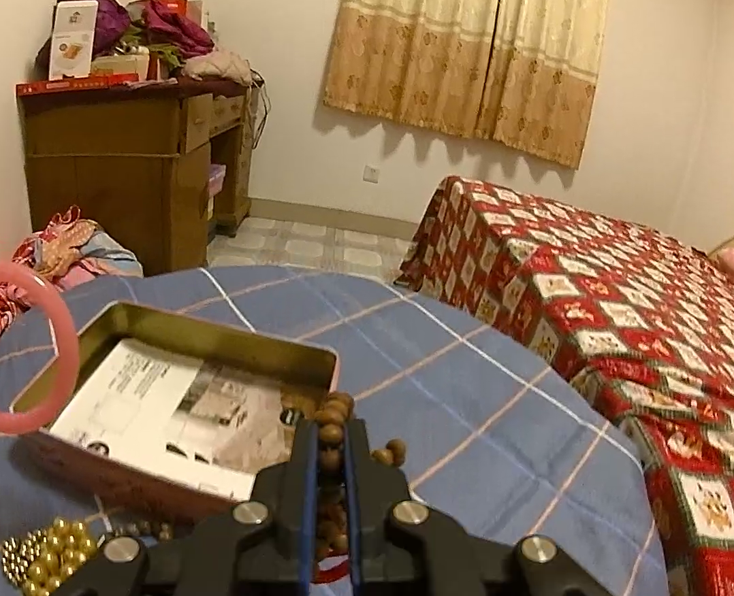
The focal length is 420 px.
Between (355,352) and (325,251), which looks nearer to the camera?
(355,352)

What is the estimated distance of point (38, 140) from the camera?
3.181 feet

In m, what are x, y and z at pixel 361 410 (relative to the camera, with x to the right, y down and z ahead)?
(-0.004, 0.092, 0.335)

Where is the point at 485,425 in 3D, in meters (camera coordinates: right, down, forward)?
(0.105, 0.109, 0.343)

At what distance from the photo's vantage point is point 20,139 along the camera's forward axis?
3.070ft

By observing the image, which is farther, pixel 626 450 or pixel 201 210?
pixel 201 210

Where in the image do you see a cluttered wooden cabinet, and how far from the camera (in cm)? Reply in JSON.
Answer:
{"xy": [127, 162], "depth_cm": 105.4}

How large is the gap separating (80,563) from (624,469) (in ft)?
1.347

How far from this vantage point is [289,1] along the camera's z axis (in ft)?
5.870

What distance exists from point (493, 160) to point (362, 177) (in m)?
0.783

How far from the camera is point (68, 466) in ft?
0.635

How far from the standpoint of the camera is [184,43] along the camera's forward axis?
1.266m

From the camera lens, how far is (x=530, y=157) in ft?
7.455

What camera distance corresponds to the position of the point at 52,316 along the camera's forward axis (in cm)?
14.1

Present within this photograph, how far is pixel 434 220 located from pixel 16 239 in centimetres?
153.2

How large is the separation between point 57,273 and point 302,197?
161.0 centimetres

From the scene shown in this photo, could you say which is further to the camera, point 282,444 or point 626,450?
point 626,450

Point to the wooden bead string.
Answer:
[335, 462]

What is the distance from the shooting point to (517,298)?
0.797m
